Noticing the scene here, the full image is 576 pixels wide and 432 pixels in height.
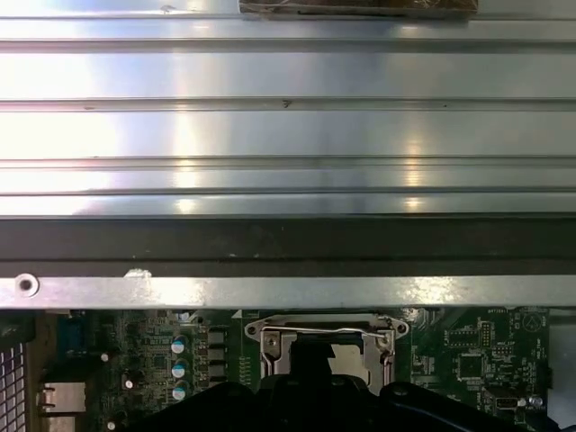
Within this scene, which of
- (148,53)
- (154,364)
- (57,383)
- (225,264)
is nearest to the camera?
(225,264)

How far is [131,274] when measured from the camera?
0.239 feet

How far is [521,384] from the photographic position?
230 mm

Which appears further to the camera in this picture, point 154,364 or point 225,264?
point 154,364

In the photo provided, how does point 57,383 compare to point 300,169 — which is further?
point 300,169

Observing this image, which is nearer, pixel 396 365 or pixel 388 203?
pixel 396 365

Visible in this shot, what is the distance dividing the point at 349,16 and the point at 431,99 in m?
0.082

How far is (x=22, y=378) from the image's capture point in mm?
185

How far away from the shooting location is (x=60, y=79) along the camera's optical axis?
0.246 m

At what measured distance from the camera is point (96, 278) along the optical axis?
7.3 centimetres

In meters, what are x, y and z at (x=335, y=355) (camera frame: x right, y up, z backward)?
(0.029, -0.081, -0.215)

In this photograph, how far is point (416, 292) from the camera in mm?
74

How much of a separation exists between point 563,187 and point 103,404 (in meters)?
0.353

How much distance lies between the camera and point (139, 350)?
0.226 meters

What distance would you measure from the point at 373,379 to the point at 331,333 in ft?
0.128

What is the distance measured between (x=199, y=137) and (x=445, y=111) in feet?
0.579

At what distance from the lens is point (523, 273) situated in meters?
0.074

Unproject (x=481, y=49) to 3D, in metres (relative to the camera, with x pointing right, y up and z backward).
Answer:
(0.138, 0.122, -0.251)

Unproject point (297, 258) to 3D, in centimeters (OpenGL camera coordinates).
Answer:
(0.2, -0.8, -7.3)

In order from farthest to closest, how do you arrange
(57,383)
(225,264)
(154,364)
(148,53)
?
(148,53) > (154,364) > (57,383) > (225,264)

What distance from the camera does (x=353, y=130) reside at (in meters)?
0.254

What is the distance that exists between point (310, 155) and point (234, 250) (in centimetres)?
19.3

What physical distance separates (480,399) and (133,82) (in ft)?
1.039
